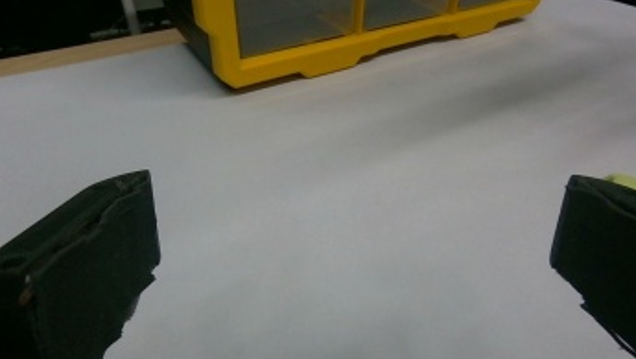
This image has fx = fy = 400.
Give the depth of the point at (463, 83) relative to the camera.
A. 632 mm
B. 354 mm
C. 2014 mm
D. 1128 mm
B
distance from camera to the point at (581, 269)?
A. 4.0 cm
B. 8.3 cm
B
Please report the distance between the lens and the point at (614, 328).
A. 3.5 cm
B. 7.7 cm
B
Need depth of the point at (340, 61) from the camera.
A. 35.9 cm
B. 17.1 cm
A
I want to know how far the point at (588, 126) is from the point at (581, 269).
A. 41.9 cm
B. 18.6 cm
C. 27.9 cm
C
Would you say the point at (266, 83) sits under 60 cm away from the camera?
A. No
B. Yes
B
